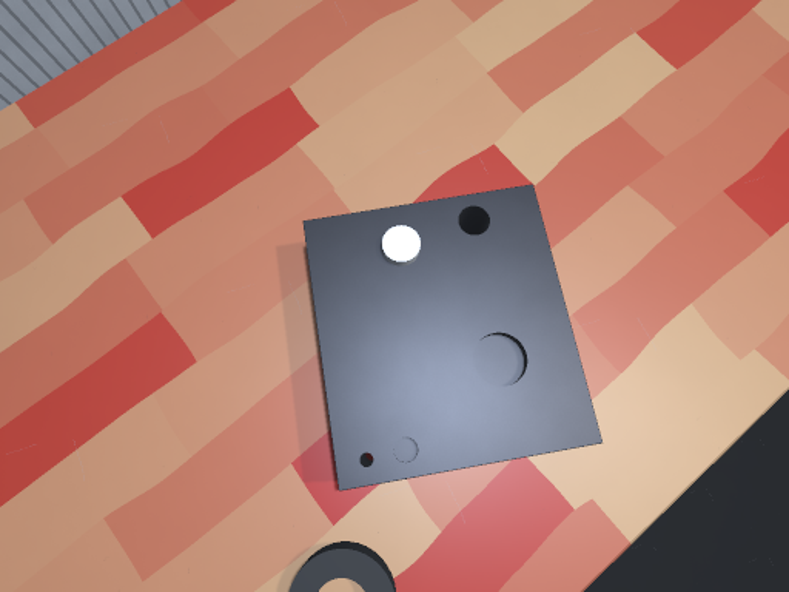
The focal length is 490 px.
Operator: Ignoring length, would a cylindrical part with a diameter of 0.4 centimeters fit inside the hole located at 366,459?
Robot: Yes
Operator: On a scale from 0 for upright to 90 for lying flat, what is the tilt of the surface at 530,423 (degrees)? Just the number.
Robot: 90
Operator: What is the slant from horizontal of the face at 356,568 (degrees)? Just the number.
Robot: 0
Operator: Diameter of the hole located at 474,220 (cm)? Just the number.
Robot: 1.9
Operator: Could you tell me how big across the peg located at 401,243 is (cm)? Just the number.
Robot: 2.2
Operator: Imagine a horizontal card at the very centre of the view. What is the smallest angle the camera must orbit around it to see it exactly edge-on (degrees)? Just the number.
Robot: 75
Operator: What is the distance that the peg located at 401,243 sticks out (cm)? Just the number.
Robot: 0.8
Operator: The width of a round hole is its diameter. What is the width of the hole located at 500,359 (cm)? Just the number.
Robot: 3.0
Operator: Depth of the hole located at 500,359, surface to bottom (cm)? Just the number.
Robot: 0.8
